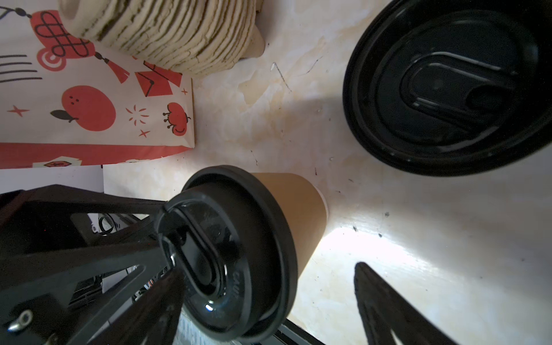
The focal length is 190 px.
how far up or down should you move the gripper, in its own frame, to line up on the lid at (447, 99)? up: 7.1 cm
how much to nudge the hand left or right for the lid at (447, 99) right: 9.4 cm
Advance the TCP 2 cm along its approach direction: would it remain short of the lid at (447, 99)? yes
